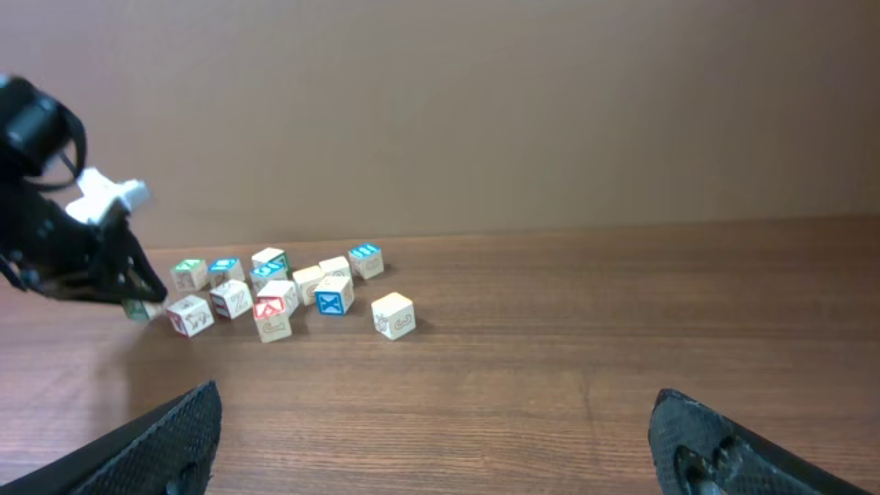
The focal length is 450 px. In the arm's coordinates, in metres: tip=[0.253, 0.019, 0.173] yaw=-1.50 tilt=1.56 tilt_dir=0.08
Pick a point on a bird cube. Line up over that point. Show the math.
Bird cube: pixel (190, 316)
Spot straight below the gripper: below the picture
Offset right in the picture: about -0.269 m
Offset up in the picture: about 0.305 m
Picture right, in the arm's axes = (cos(yaw), sin(yaw)) = (cos(-1.50), sin(-1.50)) = (0.071, -0.997)
Picture up, in the arm's axes = (-sin(yaw), cos(yaw)) = (0.997, 0.071)
Move = offset right * picture right + offset up * picture up = -0.269 * (0.071, -0.997) + 0.305 * (0.997, 0.071) = (0.285, 0.290) m
Target = tip + move = (0.253, 0.019) + (0.285, 0.290) = (0.538, 0.309) m
Distance to move = sqrt(0.285^2 + 0.290^2) = 0.407 m
Lined up before the move (within 0.02 m)? 0.407 >= 0.02, so no
